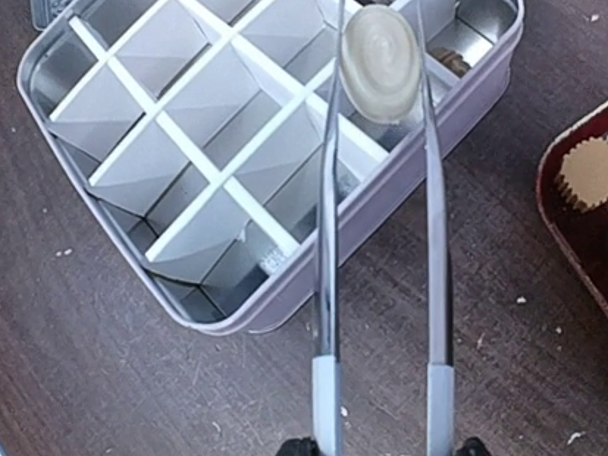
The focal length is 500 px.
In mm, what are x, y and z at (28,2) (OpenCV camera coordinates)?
(-217, -165, 315)

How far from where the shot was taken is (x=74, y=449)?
0.24 metres

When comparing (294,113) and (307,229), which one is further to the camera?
(307,229)

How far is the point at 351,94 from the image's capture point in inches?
5.61

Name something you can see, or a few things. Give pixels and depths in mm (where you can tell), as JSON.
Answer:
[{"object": "divided tin box", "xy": [384, 198]}, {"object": "round cream chocolate", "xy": [381, 63], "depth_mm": 140}]

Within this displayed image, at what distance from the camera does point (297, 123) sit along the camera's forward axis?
19.2 cm

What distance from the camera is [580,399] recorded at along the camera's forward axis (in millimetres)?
182

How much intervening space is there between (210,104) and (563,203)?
0.16 meters

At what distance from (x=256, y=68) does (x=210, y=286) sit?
0.333ft

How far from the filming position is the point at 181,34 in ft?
0.76

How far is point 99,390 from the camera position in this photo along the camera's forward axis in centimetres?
23.9

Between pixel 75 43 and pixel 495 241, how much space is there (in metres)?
0.23

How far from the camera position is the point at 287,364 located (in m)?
0.22

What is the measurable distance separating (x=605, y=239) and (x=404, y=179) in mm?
94

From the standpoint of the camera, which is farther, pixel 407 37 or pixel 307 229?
pixel 307 229

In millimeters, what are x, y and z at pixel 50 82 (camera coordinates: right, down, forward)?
(-137, -73, 234)

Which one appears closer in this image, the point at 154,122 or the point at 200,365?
the point at 154,122

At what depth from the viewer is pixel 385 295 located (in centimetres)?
21.3
